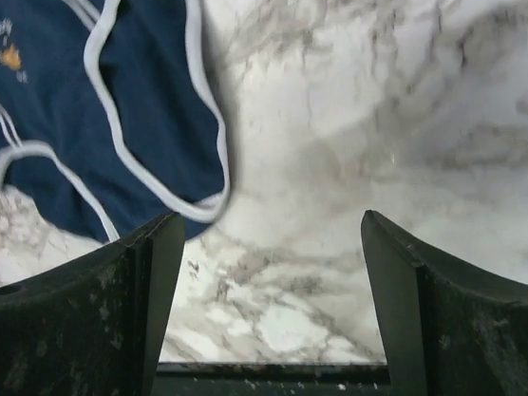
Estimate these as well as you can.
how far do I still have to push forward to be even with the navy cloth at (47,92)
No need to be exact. Measured along the approach axis, the fingertips are short of the navy cloth at (47,92) by 0.12 meters.
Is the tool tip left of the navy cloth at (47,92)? nope
